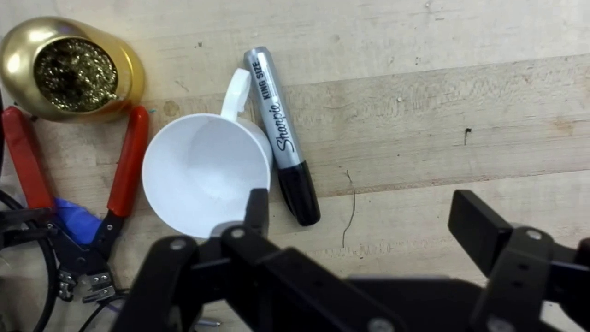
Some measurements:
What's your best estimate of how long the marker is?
138 mm.
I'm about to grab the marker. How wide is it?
20 mm.
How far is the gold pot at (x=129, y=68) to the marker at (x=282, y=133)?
117 mm.
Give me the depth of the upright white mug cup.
264 mm.
